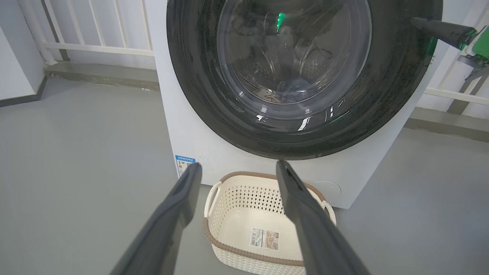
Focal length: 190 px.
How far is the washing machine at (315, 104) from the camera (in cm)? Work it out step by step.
Actual size ≈ 56.0 cm
Edges: (163, 104), (415, 104)
Size in pixels = 415 - 163 = 252 px
Depth = focal length * actual size / size in pixels = 190 * 56.0 / 252 = 42.2 cm
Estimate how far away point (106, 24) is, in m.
1.102
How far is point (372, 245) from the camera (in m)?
0.493
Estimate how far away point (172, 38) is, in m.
0.340
